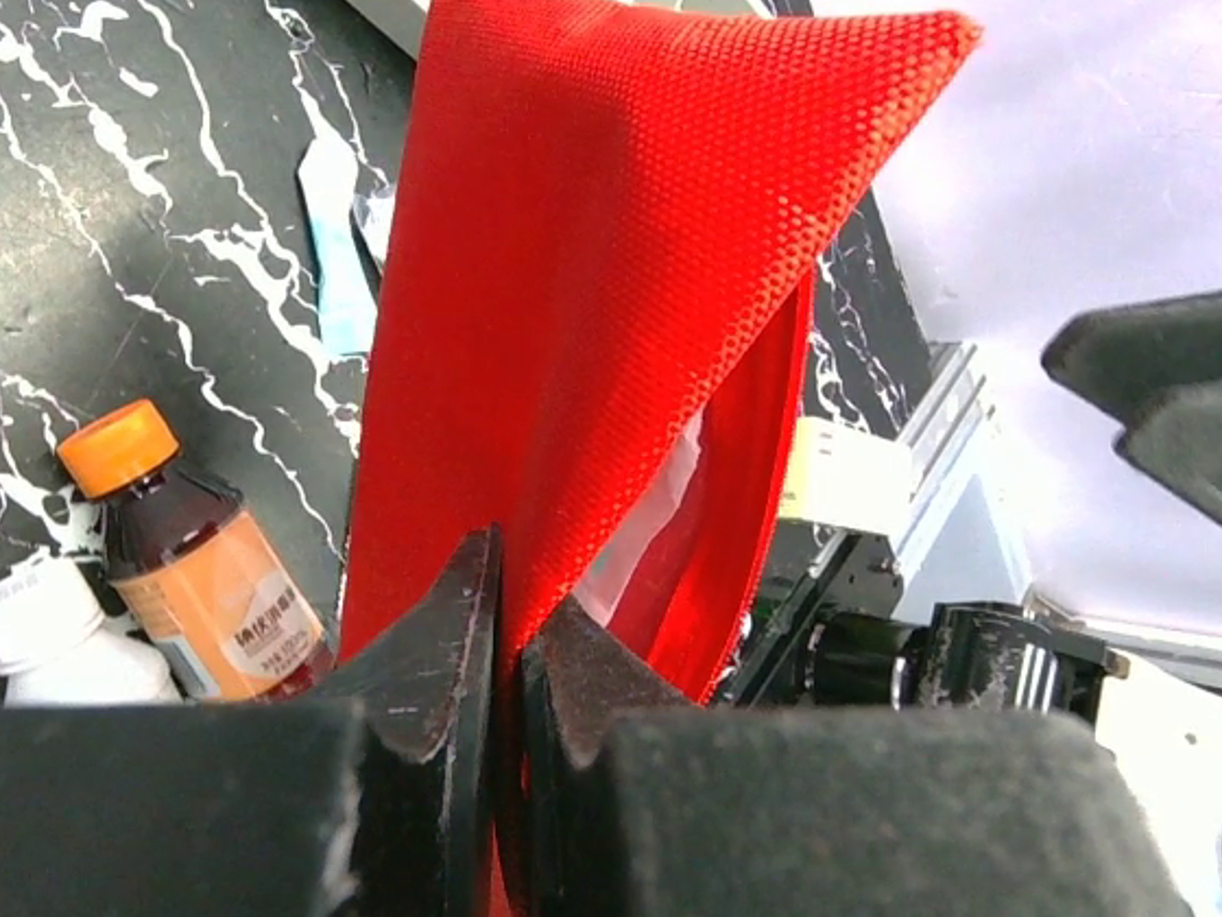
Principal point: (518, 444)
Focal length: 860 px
Tell me the coordinates of the brown bottle in the camera's frame of reference, where the axes are x right, y down, z forward, in millimetres.

(-89, 35, 237)

Provide the 3D position vector of the small red cloth pouch in the camera's frame, axes x right, y down, z forward, in millimetres.

(13, -29, 94)

